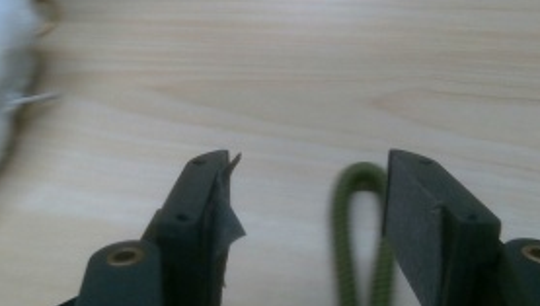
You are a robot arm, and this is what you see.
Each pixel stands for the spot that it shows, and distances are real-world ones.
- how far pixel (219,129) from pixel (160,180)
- ~3 cm
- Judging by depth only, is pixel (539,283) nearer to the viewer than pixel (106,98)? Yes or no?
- Yes
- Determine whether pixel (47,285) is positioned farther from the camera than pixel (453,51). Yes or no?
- No
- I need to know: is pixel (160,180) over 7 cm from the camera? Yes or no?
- Yes
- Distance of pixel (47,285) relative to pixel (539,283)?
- Close to 16 cm.
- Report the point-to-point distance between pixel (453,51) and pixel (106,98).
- Just about 15 cm.
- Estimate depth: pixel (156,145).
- It's roughly 18 cm from the lens.
